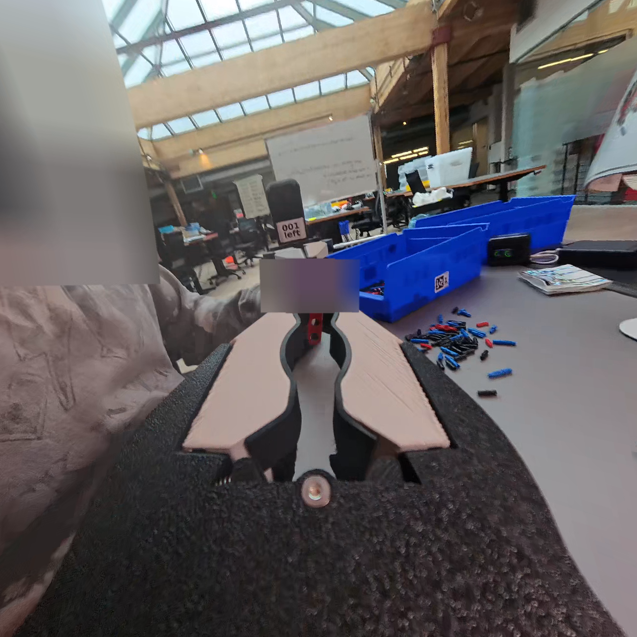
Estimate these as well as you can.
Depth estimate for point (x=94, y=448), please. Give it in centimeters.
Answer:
21.1 cm.
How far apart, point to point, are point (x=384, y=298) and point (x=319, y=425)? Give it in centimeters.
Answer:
22.2 cm.
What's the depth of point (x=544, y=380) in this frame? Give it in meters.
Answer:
0.265 m.
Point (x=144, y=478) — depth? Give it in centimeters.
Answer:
5.7 cm.
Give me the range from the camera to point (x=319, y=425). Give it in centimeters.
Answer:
27.9 cm.
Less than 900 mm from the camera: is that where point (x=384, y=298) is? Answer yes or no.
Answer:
Yes.
